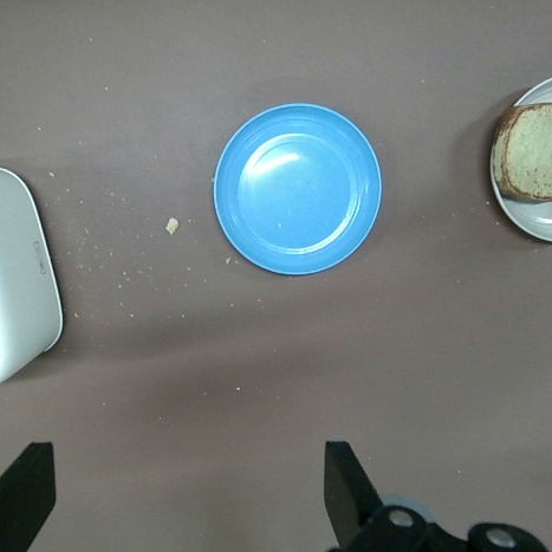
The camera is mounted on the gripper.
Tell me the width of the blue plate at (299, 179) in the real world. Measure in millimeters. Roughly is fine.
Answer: roughly 198 mm
